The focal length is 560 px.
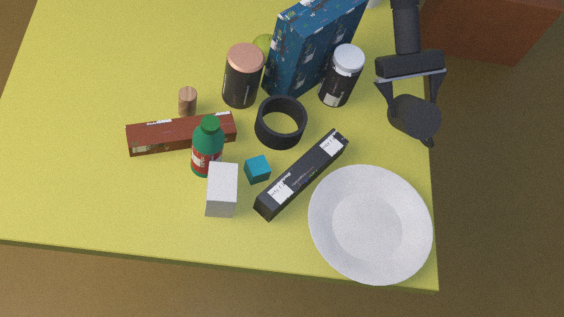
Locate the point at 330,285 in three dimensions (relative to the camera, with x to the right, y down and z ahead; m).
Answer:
(0.153, 0.399, 1.756)

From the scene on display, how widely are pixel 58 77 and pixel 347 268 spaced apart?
618 mm

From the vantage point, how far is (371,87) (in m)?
1.135

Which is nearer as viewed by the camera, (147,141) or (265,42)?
(147,141)

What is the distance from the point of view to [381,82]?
0.972 meters

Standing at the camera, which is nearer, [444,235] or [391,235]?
[391,235]

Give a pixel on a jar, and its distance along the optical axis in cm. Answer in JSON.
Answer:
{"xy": [341, 75], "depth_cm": 100.2}

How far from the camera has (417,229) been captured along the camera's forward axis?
984 mm

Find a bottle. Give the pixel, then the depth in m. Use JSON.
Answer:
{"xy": [206, 144], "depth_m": 0.882}

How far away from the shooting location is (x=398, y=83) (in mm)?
1153

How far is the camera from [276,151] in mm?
1025

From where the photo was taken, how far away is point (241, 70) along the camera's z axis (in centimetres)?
94.9

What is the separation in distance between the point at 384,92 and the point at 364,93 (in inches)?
5.67

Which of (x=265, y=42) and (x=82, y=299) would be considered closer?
(x=265, y=42)

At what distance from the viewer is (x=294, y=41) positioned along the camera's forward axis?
91.9 centimetres

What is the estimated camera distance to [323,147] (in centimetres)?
99.1

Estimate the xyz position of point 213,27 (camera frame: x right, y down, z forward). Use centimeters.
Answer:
(-13.9, -26.5, 113.7)

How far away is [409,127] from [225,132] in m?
0.320

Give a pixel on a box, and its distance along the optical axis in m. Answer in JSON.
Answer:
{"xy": [221, 189], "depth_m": 0.894}

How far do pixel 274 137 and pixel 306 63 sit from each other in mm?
142
